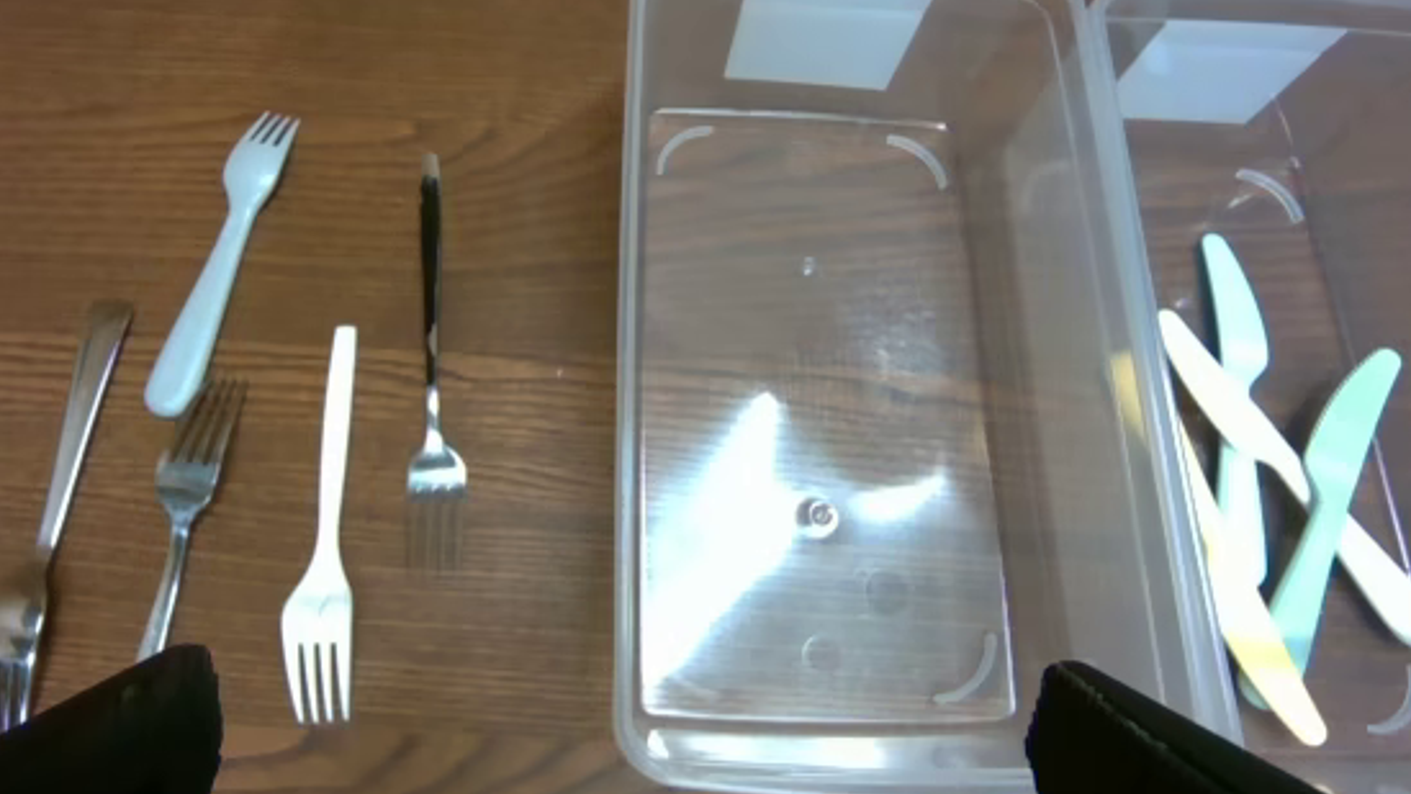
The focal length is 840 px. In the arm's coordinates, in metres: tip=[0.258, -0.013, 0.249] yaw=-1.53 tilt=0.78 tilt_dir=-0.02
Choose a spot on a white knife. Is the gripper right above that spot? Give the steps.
White knife: pixel (1402, 605)
Going straight down, the gripper lands at: (585, 677)
Error right in the picture ≈ 0.349 m
Error up in the picture ≈ 0.033 m
Picture right, in the arm's axes = (cos(yaw), sin(yaw)) = (cos(-1.53), sin(-1.53)) = (0.041, -0.999)
Picture up, in the arm's axes = (-sin(yaw), cos(yaw)) = (0.999, 0.041)
Move = error right × picture right + error up × picture up = 0.349 × (0.041, -0.999) + 0.033 × (0.999, 0.041) = (0.047, -0.347) m
New position = tip + move = (0.258, -0.013) + (0.047, -0.347) = (0.305, -0.360) m
Distance to move = √(0.047² + (-0.347)²) = 0.350 m
Lined up (within 0.02 m)? 0.350 ≥ 0.02, so no
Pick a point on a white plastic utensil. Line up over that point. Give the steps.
White plastic utensil: pixel (258, 155)
Going straight down, the gripper lands at: (585, 677)
Error right in the picture ≈ -0.163 m
Error up in the picture ≈ 0.233 m
Picture right, in the arm's axes = (cos(yaw), sin(yaw)) = (cos(-1.53), sin(-1.53)) = (0.041, -0.999)
Picture up, in the arm's axes = (-sin(yaw), cos(yaw)) = (0.999, 0.041)
Move = error right × picture right + error up × picture up = -0.163 × (0.041, -0.999) + 0.233 × (0.999, 0.041) = (0.226, 0.172) m
New position = tip + move = (0.258, -0.013) + (0.226, 0.172) = (0.484, 0.159) m
Distance to move = √(0.226² + 0.172²) = 0.284 m
Lined up already (within 0.02 m)? 0.284 ≥ 0.02, so no
